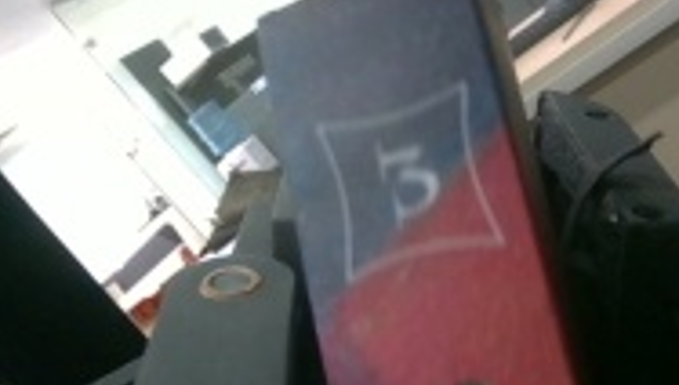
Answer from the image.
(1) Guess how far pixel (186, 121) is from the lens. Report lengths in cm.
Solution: ~490.8 centimeters
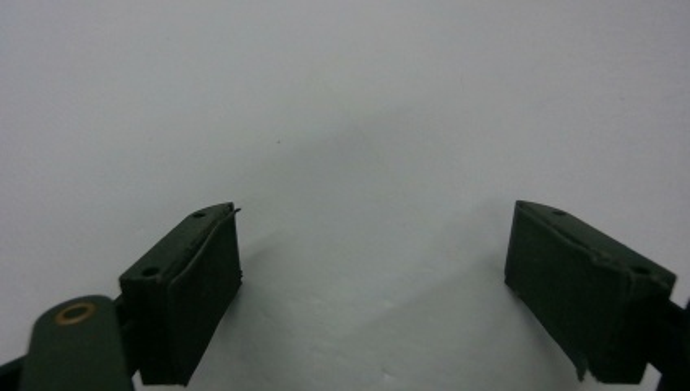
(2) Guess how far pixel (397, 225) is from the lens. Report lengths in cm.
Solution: ~11.0 centimeters
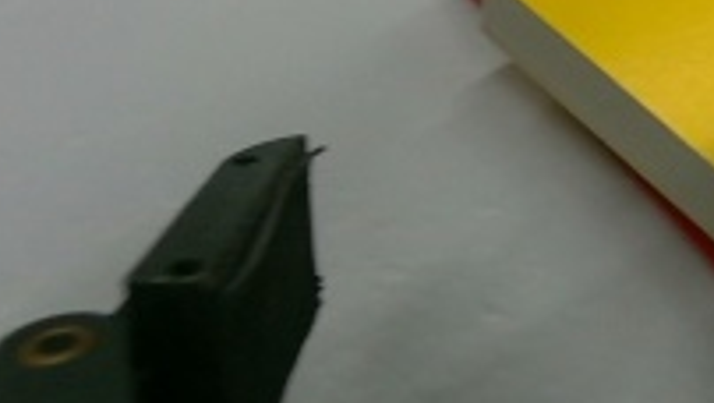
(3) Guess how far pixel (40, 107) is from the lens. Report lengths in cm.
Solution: ~15.7 centimeters
